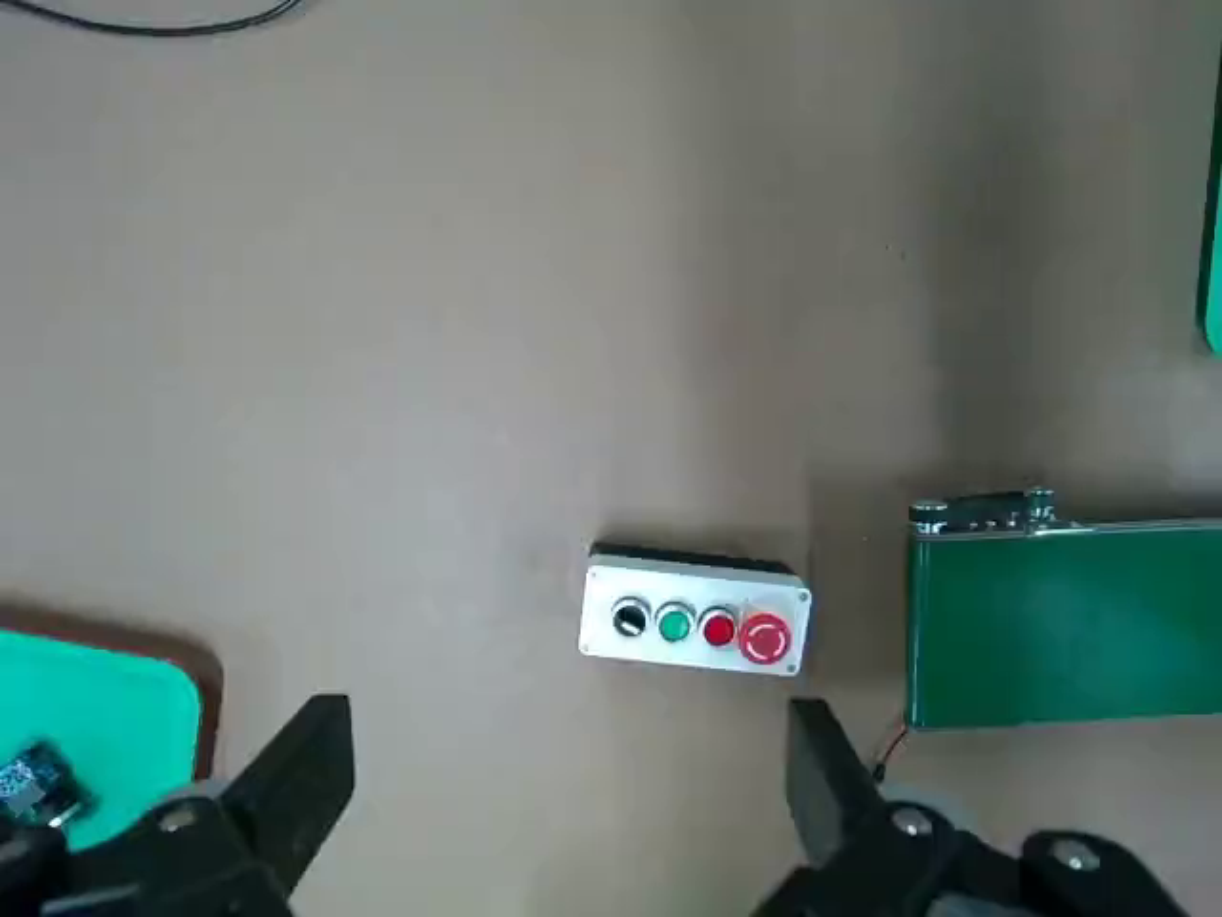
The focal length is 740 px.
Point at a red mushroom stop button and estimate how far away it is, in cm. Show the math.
Pixel: (766, 639)
Edges: (764, 612), (764, 663)
Apparent span = 663 - 612 = 51 px
Real span ≈ 3.8 cm
Distance = focal length * real span / apparent span = 740 * 3.8 / 51 = 55.1 cm
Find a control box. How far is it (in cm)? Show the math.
Pixel: (659, 606)
Edges: (585, 598), (809, 622)
Apparent span = sqrt((809 - 585)^2 + (622 - 598)^2) = 225 px
Real span ≈ 17.0 cm
Distance = focal length * real span / apparent span = 740 * 17.0 / 225 = 55.9 cm
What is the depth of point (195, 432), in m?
0.600
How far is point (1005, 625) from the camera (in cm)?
56.5
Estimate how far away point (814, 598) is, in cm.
62.6
